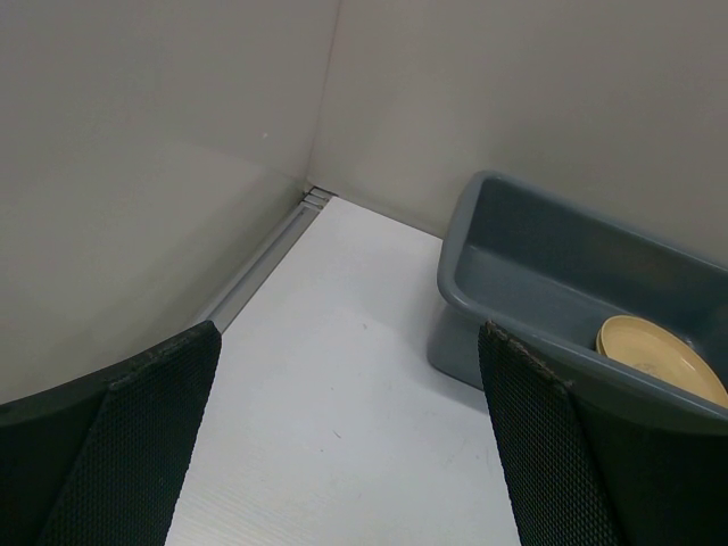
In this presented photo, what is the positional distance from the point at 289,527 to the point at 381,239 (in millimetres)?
478

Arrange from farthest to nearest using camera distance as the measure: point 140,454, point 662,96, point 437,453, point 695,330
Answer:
point 695,330 > point 662,96 > point 437,453 > point 140,454

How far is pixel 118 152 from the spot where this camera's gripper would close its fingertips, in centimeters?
30.5

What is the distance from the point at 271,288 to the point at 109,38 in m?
0.365

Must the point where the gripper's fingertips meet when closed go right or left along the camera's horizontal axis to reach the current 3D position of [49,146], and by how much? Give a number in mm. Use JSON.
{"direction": "left", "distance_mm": 203}

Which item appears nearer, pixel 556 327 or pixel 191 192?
pixel 191 192

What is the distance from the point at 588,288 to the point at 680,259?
0.143 m

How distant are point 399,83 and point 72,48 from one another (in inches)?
20.12

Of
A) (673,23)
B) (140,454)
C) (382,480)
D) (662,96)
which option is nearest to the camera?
(140,454)

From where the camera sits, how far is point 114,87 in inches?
12.75

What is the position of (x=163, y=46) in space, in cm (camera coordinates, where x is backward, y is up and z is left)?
(-35.4, 18.5, 16.1)

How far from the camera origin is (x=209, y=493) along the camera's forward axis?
40.9 cm

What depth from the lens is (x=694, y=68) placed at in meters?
0.582

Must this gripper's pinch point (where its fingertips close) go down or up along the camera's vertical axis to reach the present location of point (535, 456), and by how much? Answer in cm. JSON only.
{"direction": "down", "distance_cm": 2.3}

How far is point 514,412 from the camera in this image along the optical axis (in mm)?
110

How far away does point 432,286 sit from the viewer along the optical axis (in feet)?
2.334

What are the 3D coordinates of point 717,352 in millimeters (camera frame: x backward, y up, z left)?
(-720, -122, -576)

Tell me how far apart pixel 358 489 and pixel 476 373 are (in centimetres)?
20.3

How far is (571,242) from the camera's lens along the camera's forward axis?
0.752 meters

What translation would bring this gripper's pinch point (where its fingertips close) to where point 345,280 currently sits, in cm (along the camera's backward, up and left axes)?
(-51.8, 1.2, 2.2)

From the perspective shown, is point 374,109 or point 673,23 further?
point 374,109

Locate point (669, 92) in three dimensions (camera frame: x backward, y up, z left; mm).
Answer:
(-606, 253, -419)

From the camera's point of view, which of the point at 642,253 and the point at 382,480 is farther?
the point at 642,253

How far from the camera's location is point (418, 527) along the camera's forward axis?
433mm

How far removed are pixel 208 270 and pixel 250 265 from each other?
67mm

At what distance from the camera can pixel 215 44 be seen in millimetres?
416

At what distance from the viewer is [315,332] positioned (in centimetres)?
58.0
